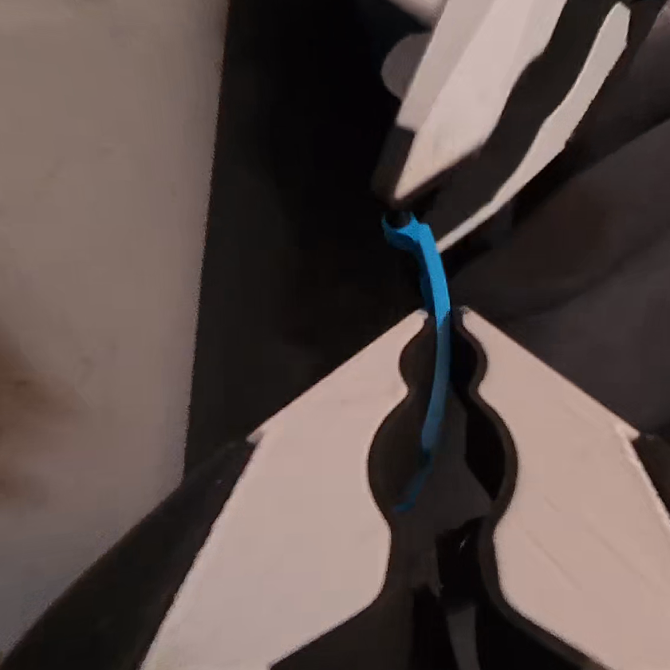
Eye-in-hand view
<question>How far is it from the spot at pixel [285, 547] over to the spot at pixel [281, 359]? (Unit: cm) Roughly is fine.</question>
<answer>11</answer>
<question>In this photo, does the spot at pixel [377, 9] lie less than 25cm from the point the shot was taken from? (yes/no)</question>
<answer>No</answer>
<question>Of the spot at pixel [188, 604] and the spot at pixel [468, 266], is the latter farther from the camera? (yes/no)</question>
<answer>Yes</answer>
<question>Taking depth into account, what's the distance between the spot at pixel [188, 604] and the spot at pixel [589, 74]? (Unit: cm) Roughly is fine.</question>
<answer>17</answer>
